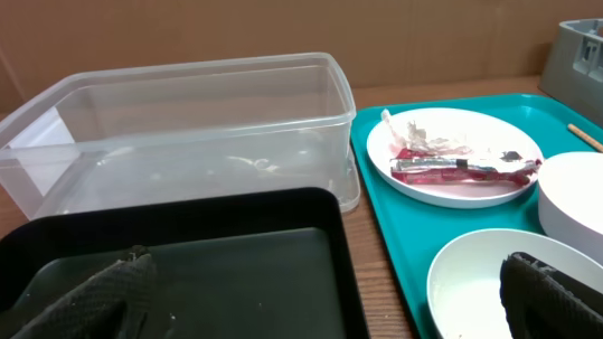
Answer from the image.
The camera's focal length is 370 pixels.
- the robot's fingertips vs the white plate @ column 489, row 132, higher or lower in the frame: Lower.
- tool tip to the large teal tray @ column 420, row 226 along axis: 19.2 cm.
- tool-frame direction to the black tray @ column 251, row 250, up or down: Down.
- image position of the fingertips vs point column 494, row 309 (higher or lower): Higher.
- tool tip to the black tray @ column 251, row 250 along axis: 17.0 cm.
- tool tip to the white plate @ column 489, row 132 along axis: 33.6 cm.
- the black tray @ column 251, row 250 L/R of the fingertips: Left.
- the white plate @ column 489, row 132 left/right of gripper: Right.
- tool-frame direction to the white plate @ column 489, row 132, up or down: Down.
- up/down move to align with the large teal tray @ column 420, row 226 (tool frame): 14.5 cm down.
